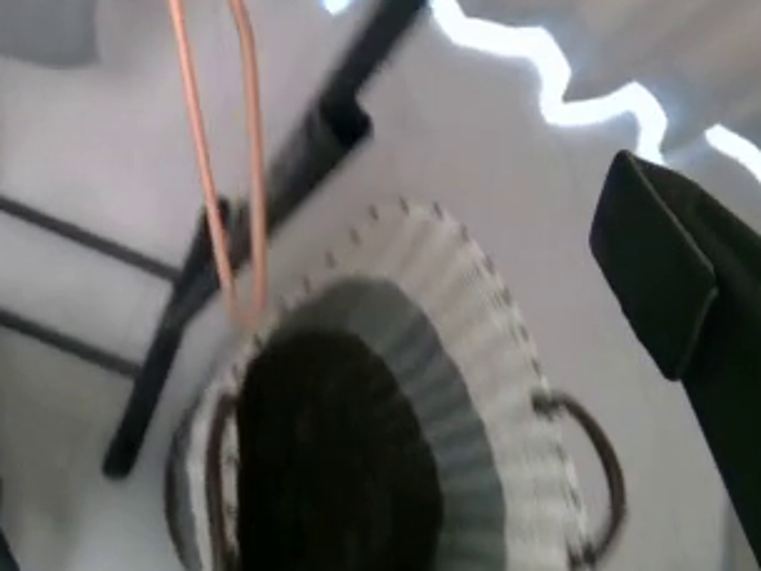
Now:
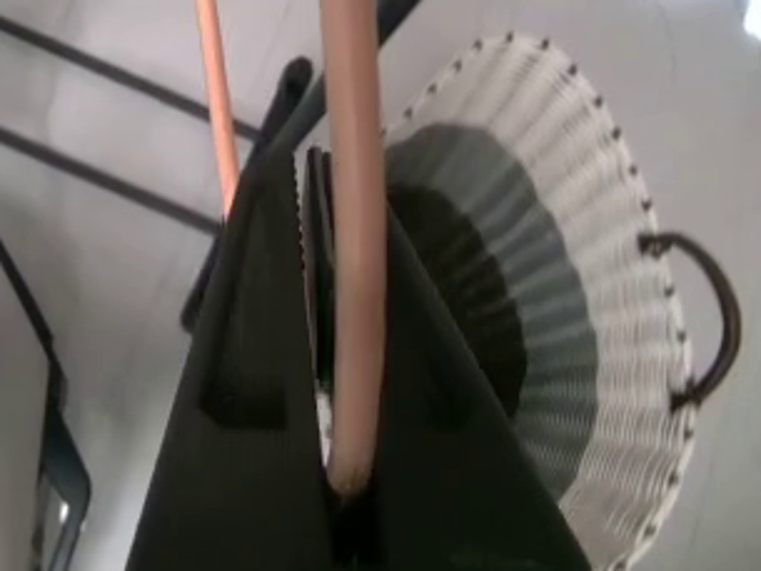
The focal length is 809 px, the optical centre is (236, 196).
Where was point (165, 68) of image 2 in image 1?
[86, 210]
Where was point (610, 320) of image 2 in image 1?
[513, 473]
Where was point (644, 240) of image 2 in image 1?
[537, 401]
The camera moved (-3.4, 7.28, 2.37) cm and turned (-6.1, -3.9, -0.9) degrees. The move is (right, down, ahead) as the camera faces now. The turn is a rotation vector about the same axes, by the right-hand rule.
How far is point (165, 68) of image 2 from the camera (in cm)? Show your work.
In image 1: (86, 210)
Lens distortion: small
Corrected for the turn = (86, 210) rotated by (6.1, 3.9, 0.9) degrees = (142, 122)
Shift in y = 122 - 68 = 54 px
Pixels from centre = 122 - 196 = -74 px
Depth = (focal length × move down - pixels from centre × move ahead) / shift = (809 × 7.28 - (-74) × 2.37) / 54 = (5889.52 - (-175.38)) / 54 = 6064.9 / 54 = 112.3 cm
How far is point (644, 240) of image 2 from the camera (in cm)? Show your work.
In image 1: (537, 401)
Lens distortion: small
Corrected for the turn = (537, 401) rotated by (6.1, 3.9, 0.9) degrees = (591, 321)
Shift in y = 321 - 240 = 81 px
Pixels from centre = 321 - 196 = 125 px
Depth = (focal length × move down - pixels from centre × move ahead) / shift = (809 × 7.28 - 125 × 2.37) / 81 = (5889.52 - 296.25) / 81 = 5593.27 / 81 = 69.1 cm
